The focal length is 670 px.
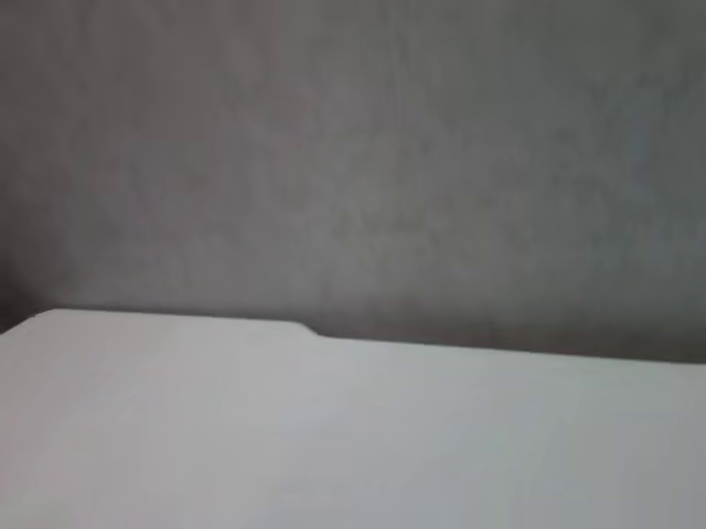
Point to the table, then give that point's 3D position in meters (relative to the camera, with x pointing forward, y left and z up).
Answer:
(331, 442), at (0.472, 0.020, -0.125)

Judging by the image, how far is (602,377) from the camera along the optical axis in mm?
481

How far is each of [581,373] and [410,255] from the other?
16.5 cm

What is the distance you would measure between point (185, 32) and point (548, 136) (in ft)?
0.99

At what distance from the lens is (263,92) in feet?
1.79

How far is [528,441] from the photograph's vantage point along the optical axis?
43.3cm

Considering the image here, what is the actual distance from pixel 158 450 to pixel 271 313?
7.87 inches

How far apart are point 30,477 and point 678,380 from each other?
475 millimetres

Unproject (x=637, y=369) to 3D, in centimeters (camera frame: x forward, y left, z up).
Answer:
(48.3, -19.8, -7.5)

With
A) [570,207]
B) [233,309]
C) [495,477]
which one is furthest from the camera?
[233,309]

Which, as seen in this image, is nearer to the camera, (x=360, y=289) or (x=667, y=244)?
(x=667, y=244)

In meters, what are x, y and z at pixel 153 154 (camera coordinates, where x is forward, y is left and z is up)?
(0.625, 0.192, 0.104)

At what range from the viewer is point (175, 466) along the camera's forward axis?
1.585ft

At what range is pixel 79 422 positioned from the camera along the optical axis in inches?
22.30

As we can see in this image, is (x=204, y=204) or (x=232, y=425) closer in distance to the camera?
(x=232, y=425)

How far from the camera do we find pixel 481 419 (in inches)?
18.24

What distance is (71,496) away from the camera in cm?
47.6

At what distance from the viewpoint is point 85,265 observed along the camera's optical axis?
2.471 feet
